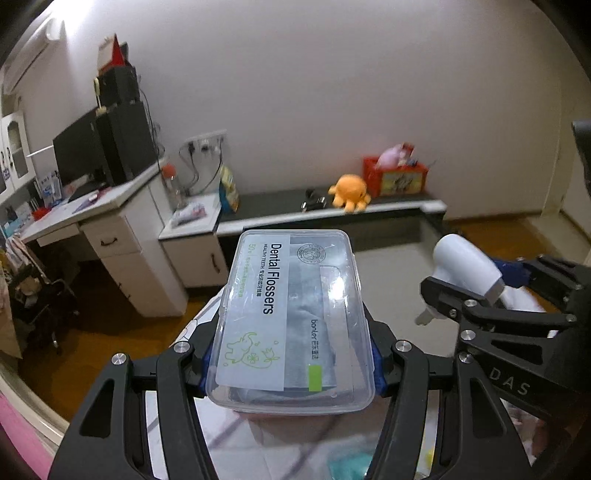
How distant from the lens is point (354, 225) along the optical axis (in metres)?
0.318

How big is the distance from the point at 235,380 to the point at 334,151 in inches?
49.34

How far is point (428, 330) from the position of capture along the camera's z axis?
20.6 centimetres

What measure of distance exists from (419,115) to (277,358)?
4.797 ft

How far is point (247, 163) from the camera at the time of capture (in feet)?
3.840

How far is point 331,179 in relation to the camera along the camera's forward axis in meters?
1.257

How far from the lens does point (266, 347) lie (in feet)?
0.245

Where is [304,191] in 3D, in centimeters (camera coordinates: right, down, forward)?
(7.8, -28.5, 122.6)

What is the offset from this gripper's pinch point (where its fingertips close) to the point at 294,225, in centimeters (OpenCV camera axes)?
(0.7, -6.0, 18.2)

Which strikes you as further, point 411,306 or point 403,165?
point 403,165

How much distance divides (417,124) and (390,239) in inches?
46.41

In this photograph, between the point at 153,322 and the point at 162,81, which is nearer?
the point at 162,81

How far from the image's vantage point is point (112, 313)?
1.121 meters

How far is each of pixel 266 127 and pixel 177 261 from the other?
0.819m

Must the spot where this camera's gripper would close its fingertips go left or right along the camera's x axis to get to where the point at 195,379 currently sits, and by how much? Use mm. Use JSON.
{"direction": "left", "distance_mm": 32}

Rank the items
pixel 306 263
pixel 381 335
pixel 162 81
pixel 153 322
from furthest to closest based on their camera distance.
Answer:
pixel 153 322 → pixel 162 81 → pixel 306 263 → pixel 381 335

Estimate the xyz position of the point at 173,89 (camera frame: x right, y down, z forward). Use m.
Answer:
(-0.607, -0.798, 0.867)

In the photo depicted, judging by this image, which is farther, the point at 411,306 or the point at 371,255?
the point at 371,255

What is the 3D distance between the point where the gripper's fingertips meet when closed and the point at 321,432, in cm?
13.3

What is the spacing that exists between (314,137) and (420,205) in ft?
2.147

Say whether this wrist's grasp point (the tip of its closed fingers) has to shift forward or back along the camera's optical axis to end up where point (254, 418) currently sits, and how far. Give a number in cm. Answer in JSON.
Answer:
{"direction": "forward", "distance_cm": 2.6}

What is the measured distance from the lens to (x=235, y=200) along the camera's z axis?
114.7cm

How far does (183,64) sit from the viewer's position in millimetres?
793

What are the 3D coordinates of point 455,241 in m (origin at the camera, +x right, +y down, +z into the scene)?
(0.108, -0.001, 0.120)

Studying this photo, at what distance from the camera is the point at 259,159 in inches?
45.79

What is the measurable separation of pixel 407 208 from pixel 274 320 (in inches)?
12.06

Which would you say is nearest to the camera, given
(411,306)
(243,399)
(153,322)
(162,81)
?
(243,399)
